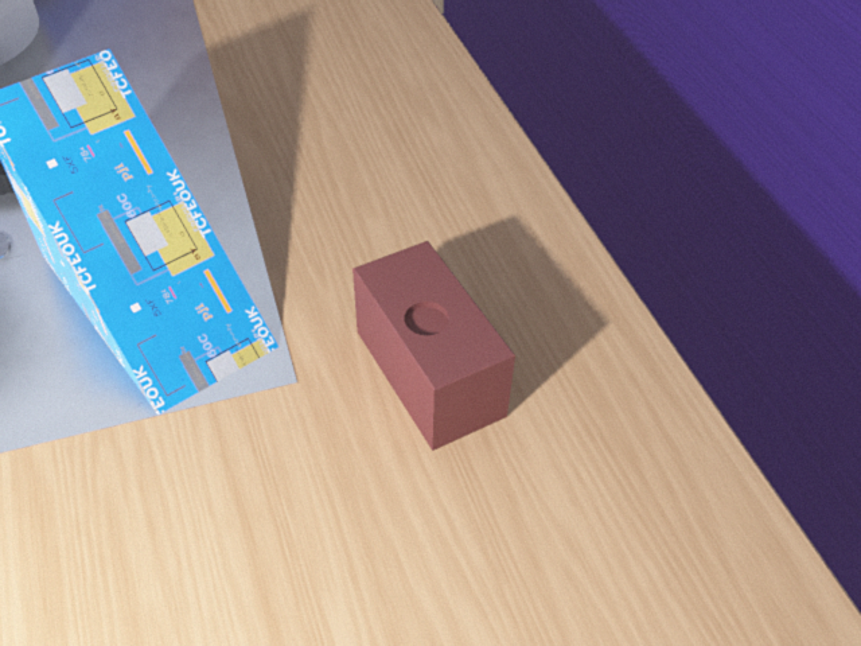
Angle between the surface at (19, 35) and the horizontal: 90°
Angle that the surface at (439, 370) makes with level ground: 0°
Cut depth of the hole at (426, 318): 0.003 m
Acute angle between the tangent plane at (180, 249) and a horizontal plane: 38°
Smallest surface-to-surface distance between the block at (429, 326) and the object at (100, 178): 0.034 m
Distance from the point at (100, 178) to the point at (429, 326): 0.148 m
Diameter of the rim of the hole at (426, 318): 0.017 m
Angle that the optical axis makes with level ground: 50°
